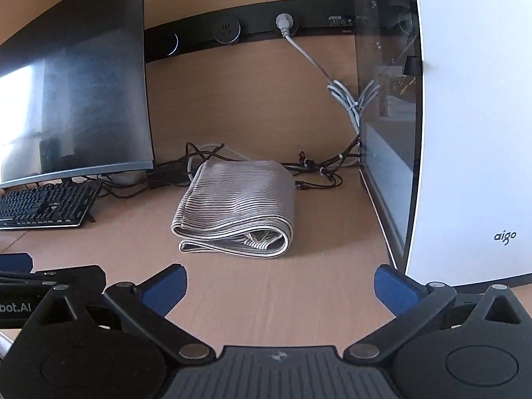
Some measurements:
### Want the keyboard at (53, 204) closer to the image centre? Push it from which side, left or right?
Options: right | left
left

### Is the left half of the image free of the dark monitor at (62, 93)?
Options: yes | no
no

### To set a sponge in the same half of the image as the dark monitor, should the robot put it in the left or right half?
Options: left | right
left

